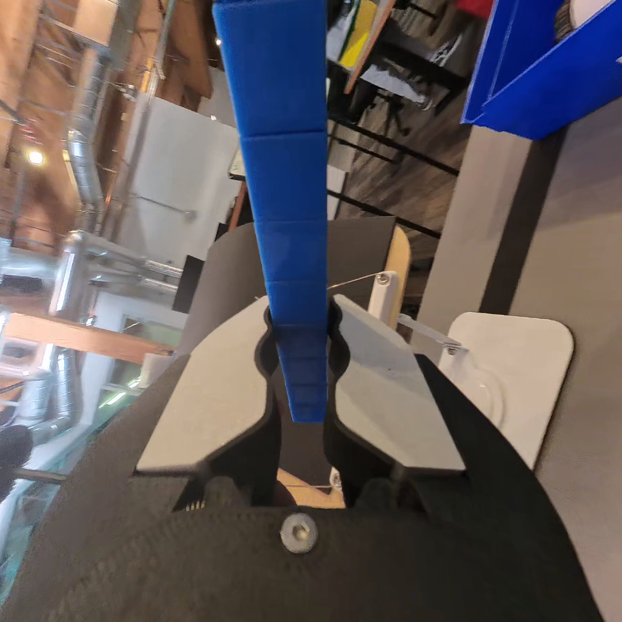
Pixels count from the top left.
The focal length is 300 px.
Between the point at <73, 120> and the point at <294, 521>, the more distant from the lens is the point at <73, 120>.
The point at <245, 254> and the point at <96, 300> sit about 4.001 m from each other.
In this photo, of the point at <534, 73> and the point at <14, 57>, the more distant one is the point at <14, 57>.
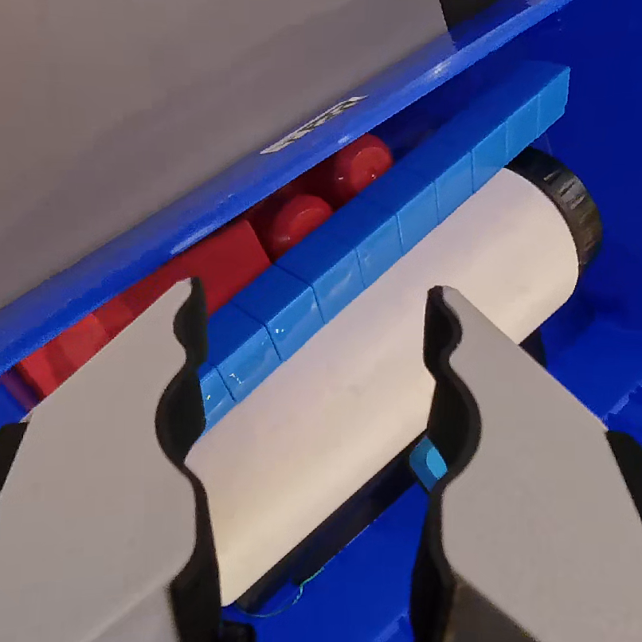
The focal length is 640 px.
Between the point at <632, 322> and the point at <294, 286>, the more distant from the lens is the point at <632, 322>.
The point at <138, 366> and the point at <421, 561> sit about 0.053 m from each other.
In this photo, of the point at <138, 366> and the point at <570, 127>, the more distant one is the point at <570, 127>.
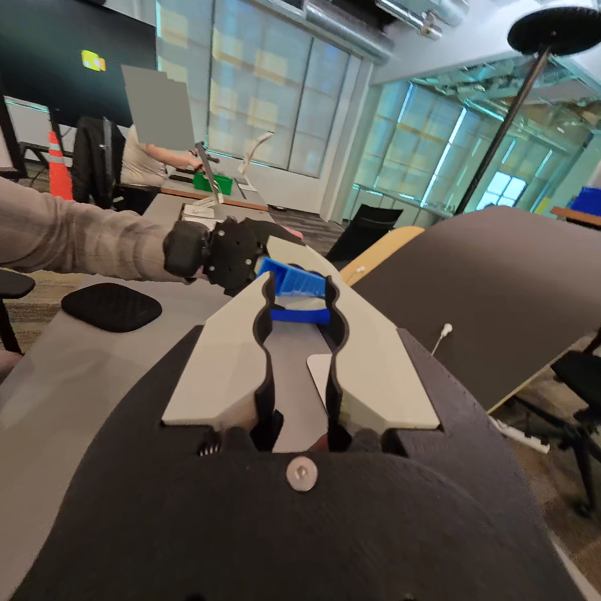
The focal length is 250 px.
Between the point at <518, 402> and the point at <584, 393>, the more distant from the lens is the point at <518, 402>.
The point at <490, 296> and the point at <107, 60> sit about 4.046 m from each other.
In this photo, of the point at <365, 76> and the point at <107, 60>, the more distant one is the point at <365, 76>.
